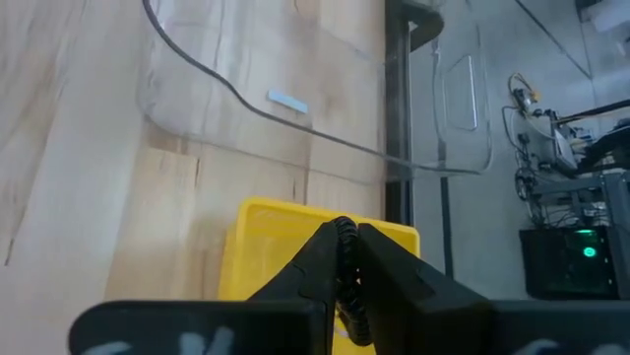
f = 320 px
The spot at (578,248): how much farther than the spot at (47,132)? 185.3 cm, approximately.
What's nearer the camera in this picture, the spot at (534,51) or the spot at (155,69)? The spot at (155,69), I think.
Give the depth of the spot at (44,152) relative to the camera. The camera is 17.5 cm from the spot at (44,152).
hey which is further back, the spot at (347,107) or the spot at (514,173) My answer is the spot at (514,173).
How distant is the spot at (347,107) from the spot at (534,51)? I get 366.2 cm.
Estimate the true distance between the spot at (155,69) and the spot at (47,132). Around 7.5 cm.
